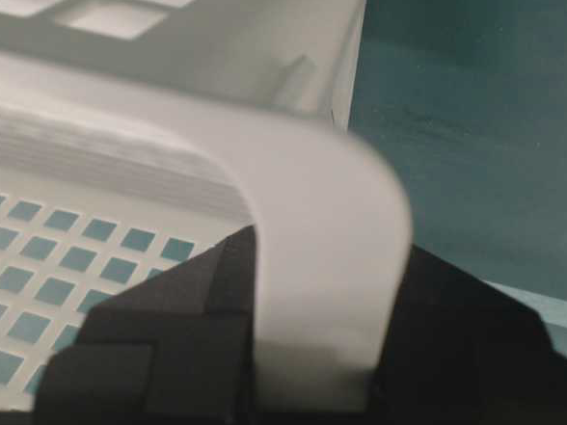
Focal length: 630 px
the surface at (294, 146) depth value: 8 centimeters
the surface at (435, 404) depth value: 8 centimeters
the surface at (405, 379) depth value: 9 centimeters
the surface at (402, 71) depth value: 19 centimeters
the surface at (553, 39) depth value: 17 centimeters
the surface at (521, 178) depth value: 20 centimeters
